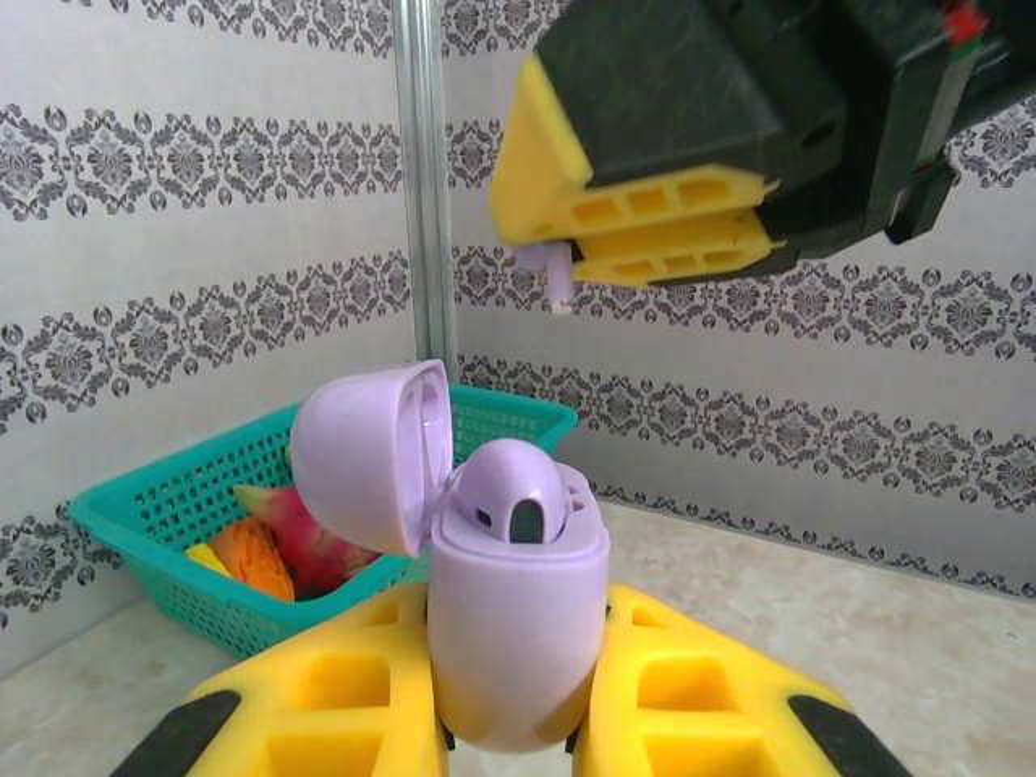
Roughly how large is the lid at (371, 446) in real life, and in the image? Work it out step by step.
Real size ≈ 2.1 cm
Edge pixels: (367, 373), (378, 551)
Size in pixels = √((378 − 367)² + (551 − 373)²) = 178 px
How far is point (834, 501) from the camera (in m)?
0.613
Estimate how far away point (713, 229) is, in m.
0.155
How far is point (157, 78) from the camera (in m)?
0.473
